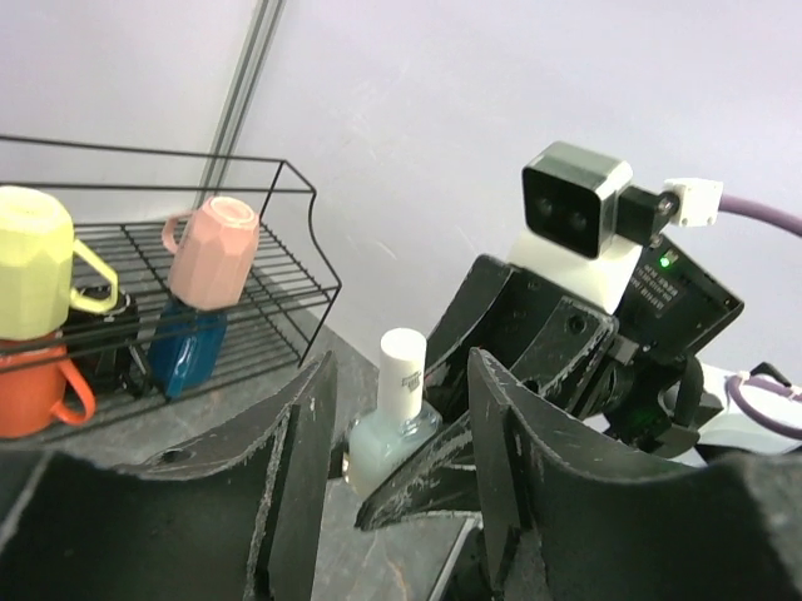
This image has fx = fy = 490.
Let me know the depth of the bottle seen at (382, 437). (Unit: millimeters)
177 millimeters, roughly.
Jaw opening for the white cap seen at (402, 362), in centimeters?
1.5 centimeters wide.
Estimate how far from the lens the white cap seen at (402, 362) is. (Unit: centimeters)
The camera is 15.9 centimeters from the white cap seen at (402, 362).
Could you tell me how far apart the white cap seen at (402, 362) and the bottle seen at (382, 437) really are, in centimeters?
Somewhere around 3.5 centimeters.
